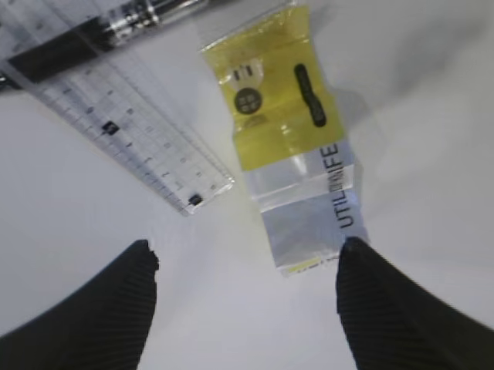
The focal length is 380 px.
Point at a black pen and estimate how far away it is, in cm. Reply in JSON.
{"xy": [86, 42], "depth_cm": 13.0}
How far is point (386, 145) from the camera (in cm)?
17.3
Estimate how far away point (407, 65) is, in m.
0.16
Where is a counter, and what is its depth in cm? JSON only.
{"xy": [92, 223], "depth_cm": 17.5}
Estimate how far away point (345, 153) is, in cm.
13.4
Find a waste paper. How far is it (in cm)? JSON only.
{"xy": [292, 146], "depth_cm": 13.6}
